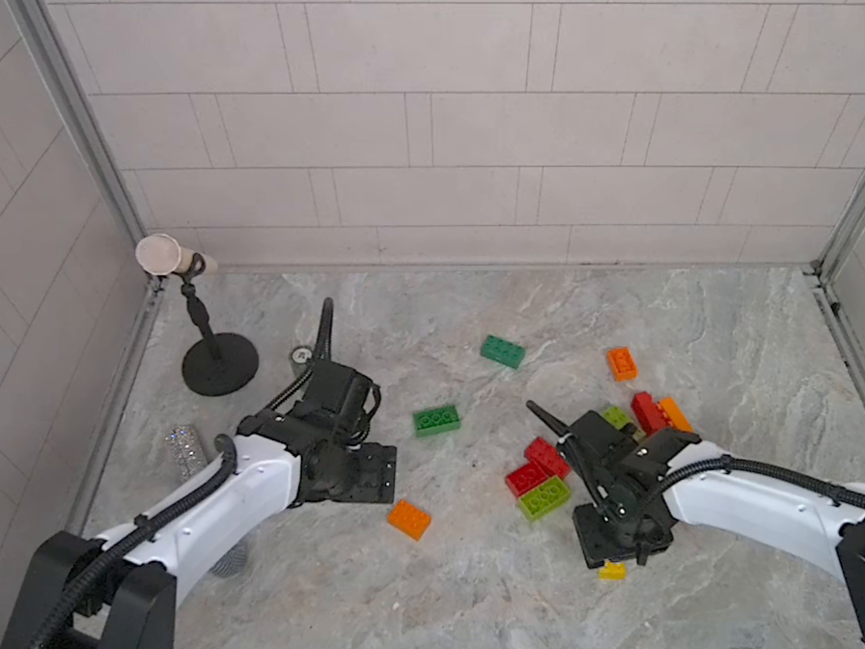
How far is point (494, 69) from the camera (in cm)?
97.1
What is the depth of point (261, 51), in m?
0.952
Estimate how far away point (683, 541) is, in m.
0.908
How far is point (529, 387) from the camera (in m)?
1.059
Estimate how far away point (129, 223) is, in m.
1.136
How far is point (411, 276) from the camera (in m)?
1.199
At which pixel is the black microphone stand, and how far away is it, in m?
(215, 365), 1.057 m
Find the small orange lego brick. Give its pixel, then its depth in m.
(623, 367), 1.058 m
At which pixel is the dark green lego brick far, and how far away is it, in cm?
(496, 349), 108.2 cm
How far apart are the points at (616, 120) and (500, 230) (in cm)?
26.6
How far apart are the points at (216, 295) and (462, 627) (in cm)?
66.3
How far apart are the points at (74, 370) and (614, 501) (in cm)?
78.4
